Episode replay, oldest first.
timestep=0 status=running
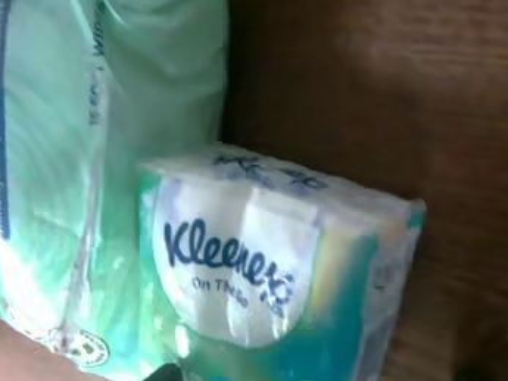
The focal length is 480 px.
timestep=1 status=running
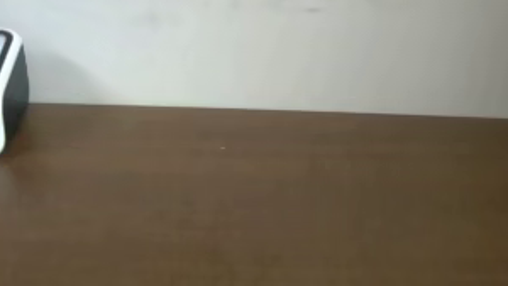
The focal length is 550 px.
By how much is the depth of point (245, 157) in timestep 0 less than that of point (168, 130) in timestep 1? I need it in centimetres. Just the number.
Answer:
47.4
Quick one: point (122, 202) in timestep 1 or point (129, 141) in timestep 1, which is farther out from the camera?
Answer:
point (129, 141) in timestep 1
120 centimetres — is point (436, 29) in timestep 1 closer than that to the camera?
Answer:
yep
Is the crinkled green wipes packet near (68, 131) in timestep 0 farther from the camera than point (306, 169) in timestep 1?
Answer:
nope
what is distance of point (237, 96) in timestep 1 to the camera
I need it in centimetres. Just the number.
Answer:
62.7
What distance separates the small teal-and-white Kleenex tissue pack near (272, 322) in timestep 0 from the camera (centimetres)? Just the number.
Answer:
8.0
